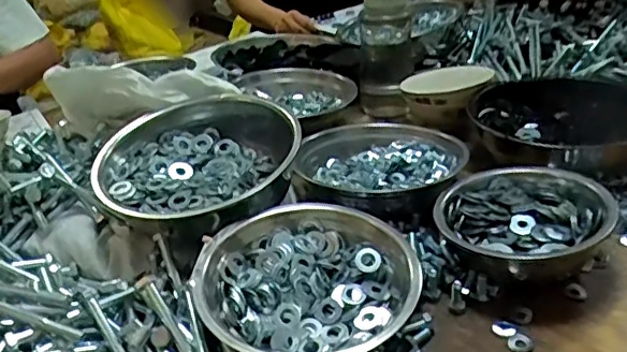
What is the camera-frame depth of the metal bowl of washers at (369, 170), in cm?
78.3
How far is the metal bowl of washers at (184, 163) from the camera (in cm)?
66.0
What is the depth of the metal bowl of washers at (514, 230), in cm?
64.8
